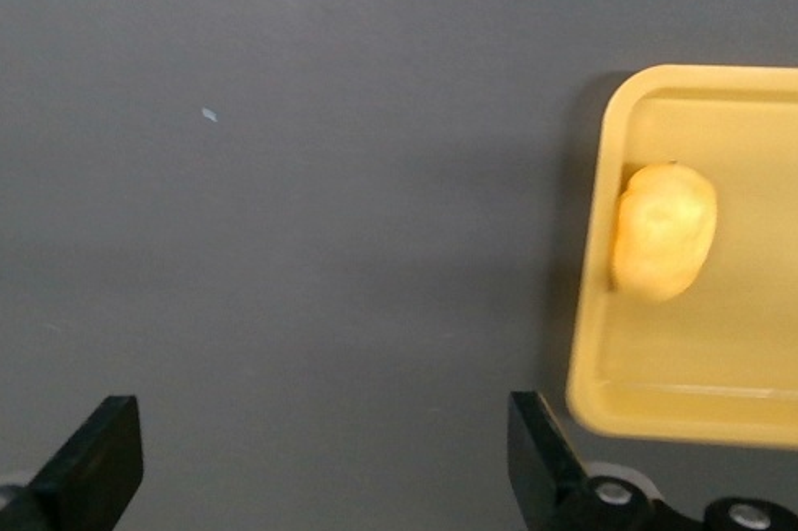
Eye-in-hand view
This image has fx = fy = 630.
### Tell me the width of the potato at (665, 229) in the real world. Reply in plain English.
The true width of the potato at (665, 229) is 6.0 centimetres.

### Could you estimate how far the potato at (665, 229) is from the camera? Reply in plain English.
The depth of the potato at (665, 229) is 38.8 centimetres.

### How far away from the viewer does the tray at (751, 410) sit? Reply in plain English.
The tray at (751, 410) appears at a camera distance of 45.4 centimetres.

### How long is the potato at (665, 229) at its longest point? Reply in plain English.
Lengthwise, the potato at (665, 229) comes in at around 8.7 centimetres.

